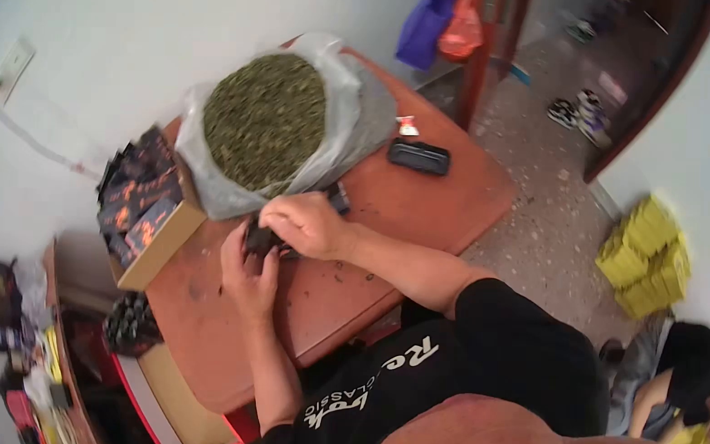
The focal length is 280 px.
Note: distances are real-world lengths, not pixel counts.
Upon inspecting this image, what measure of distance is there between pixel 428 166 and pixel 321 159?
0.193 meters

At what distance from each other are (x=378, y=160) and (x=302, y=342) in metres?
0.343

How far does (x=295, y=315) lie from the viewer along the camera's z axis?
44.5 cm

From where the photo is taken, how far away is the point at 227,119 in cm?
41.5

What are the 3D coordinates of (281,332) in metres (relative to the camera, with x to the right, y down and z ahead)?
(-0.126, 0.190, 0.441)

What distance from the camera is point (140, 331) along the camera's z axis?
55.2 centimetres

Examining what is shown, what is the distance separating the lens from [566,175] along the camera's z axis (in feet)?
4.154

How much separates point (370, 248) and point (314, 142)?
197mm

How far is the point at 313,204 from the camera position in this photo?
0.328 m

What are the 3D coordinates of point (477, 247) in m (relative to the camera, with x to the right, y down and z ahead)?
(0.556, 0.113, 1.182)

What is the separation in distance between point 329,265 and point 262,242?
12.3 cm

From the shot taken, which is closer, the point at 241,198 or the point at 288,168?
the point at 241,198

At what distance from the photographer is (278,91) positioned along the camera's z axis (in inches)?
17.01

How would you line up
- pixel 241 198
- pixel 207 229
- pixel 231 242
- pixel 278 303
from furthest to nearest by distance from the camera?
1. pixel 207 229
2. pixel 278 303
3. pixel 241 198
4. pixel 231 242

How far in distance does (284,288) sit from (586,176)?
69.61 inches

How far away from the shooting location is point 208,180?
1.357ft

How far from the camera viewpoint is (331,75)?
401 millimetres

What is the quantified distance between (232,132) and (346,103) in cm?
19.7

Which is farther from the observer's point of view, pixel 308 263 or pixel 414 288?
pixel 308 263

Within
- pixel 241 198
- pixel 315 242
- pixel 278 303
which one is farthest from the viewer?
pixel 278 303

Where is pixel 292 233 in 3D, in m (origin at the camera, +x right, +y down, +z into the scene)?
(-0.074, 0.014, 0.322)

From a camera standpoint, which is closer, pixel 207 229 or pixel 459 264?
pixel 459 264

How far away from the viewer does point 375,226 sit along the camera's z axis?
47.8 cm
